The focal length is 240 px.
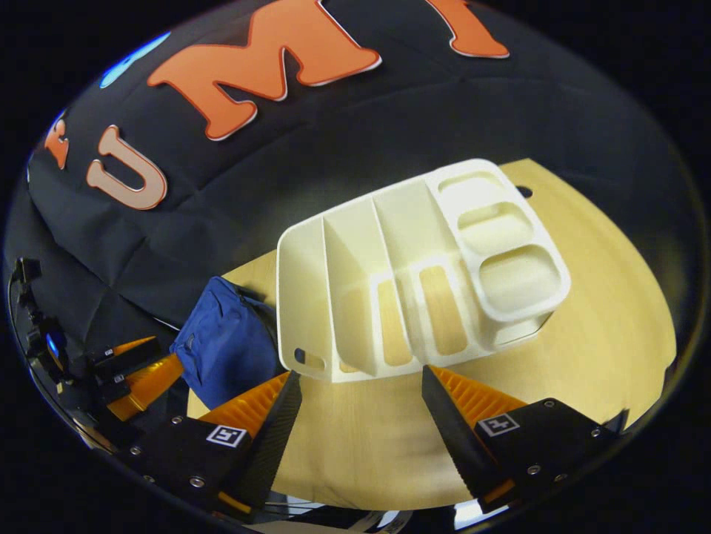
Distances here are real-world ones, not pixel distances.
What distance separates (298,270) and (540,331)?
1.298ft

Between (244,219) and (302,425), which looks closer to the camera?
(302,425)

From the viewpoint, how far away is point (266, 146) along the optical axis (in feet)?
1.312

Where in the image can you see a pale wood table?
(585, 326)

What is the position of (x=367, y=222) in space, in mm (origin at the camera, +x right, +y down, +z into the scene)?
(19, -77, 369)

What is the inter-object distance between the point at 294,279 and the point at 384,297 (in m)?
0.159

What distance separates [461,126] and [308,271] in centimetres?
48.5

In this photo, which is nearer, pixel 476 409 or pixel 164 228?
pixel 476 409

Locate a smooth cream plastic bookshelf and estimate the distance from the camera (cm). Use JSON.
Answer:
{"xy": [415, 268], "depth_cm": 42.4}

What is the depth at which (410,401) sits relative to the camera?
10.38 inches

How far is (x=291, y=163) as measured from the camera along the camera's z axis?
44.3cm

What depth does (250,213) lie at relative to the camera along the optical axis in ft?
1.709

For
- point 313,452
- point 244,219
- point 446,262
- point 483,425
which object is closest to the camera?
point 483,425

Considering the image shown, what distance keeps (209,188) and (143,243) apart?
33.9 cm

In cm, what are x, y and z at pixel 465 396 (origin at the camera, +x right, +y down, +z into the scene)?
(5.7, 7.4, 9.7)

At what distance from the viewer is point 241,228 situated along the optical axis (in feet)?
1.811

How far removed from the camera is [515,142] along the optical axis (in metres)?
0.438

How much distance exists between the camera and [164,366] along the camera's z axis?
185 mm

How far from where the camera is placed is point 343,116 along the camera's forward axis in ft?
1.246
